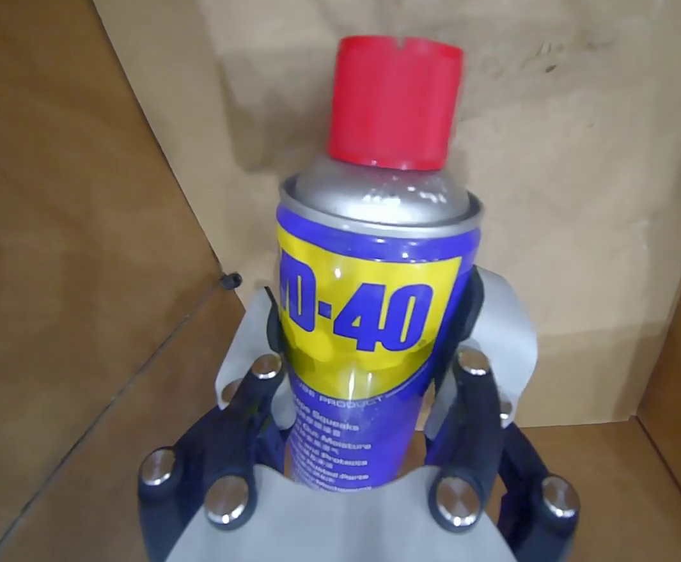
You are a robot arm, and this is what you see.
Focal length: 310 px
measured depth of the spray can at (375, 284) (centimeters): 7.7
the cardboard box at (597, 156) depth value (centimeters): 10.7
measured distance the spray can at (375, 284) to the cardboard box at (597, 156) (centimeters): 10.5
